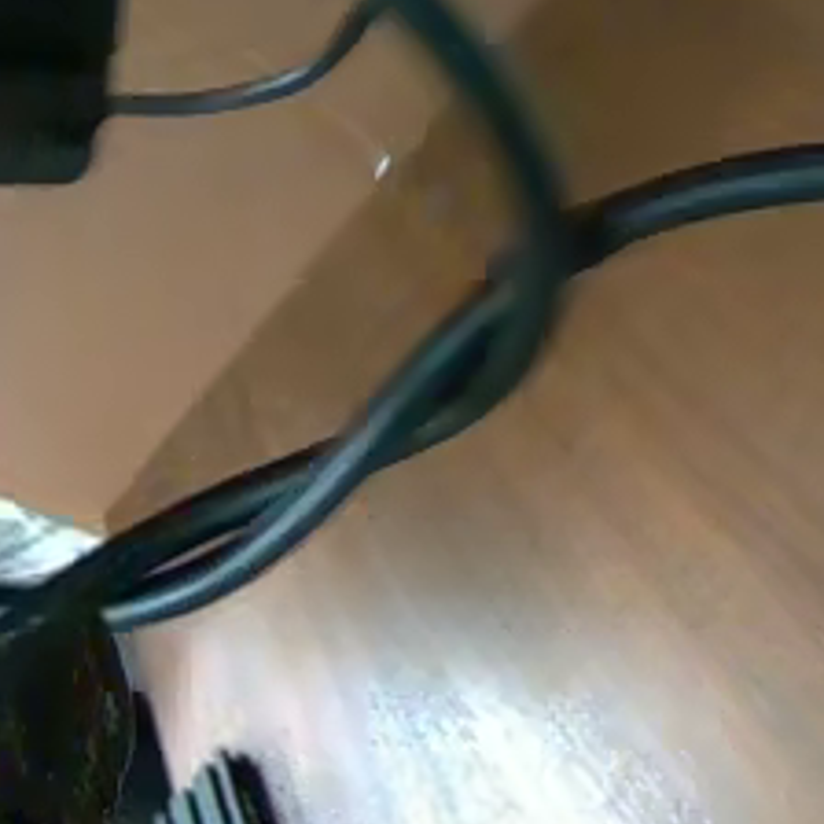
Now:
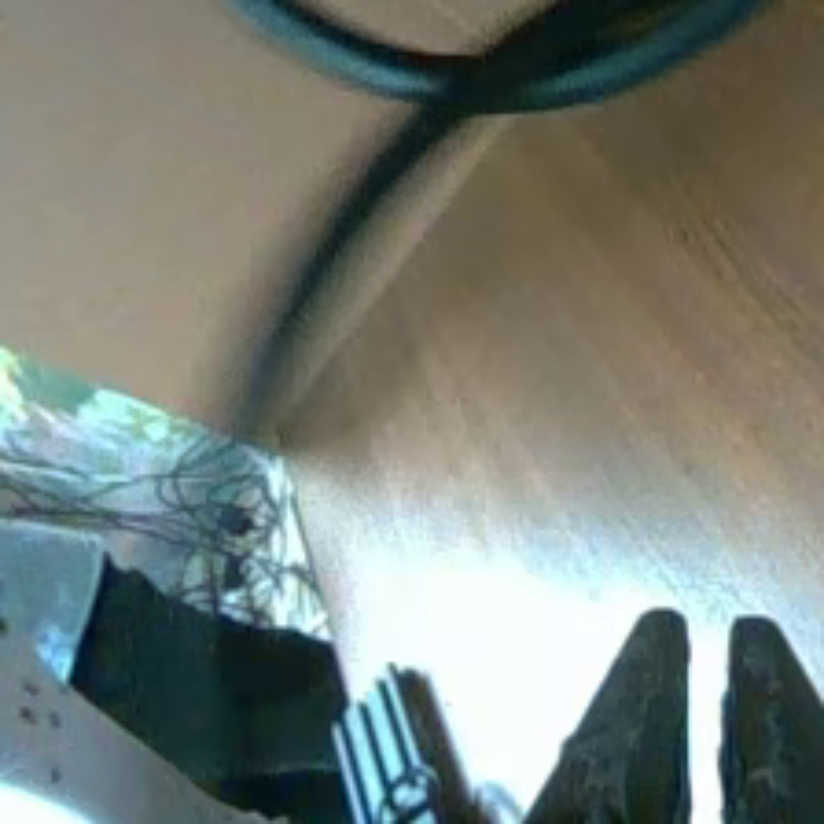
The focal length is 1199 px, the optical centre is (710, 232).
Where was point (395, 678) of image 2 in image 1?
[226, 763]
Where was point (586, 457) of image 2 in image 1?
[432, 535]
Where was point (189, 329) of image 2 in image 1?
[17, 407]
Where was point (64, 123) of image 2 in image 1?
out of view
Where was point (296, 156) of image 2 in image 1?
[143, 233]
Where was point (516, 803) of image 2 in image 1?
out of view
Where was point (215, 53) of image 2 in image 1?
hidden
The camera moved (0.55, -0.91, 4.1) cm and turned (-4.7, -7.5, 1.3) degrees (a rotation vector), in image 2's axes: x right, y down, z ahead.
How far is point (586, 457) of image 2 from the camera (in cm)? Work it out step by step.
Match in image 1: (432, 535)
Lens distortion: small
With the camera's turn undone = (432, 535) rotated by (4.7, 7.5, -1.3) degrees = (602, 431)
Disparity in y = 431 − 457 = -26 px
Pixels from centre = 431 − 232 = 199 px
Depth = (focal length × move down − pixels from centre × move ahead) / disparity = (1199 × (-0.91) − 199 × 4.1) / (-26) = (-1091.09 − 815.9) / (-26) = -1906.99 / (-26) = 73.3 cm
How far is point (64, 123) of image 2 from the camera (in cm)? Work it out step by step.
Match in image 1: out of view, so can't triangulate
Depth by eye ≈ 85.3 cm
